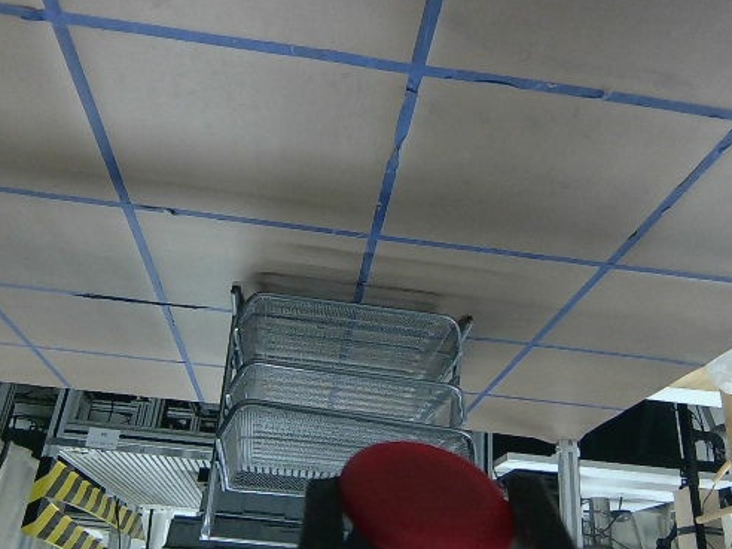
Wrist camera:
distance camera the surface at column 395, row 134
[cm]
About 53.5 centimetres.

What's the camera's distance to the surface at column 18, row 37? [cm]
I'd say 47.1 centimetres.

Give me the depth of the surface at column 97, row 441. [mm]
It's 1876 millimetres away.

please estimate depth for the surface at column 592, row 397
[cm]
I'd estimate 109.0 centimetres.

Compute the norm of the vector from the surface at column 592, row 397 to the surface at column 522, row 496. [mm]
Around 1011 millimetres, point to point.

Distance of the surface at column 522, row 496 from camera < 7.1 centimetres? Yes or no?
No

